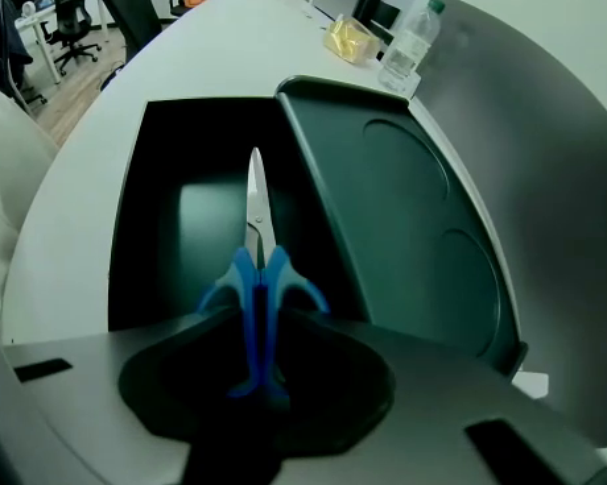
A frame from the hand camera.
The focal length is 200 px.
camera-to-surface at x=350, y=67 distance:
355 millimetres.
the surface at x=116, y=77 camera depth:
148 millimetres.
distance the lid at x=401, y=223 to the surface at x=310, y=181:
58 millimetres.
